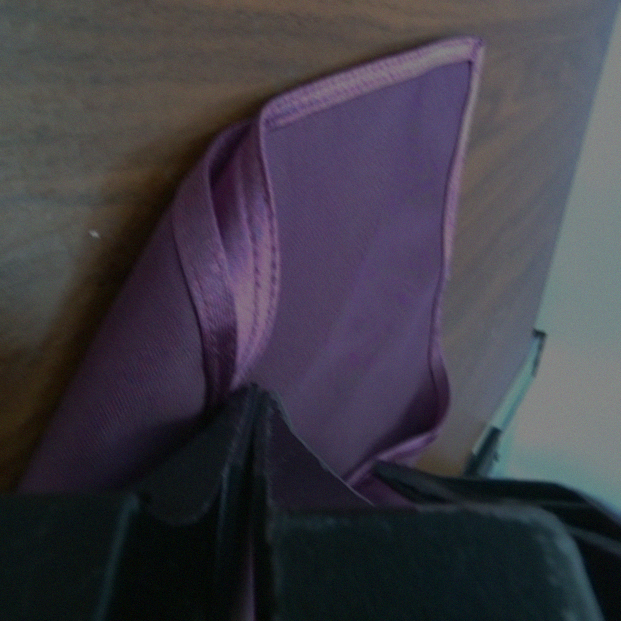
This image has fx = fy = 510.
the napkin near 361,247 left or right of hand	right
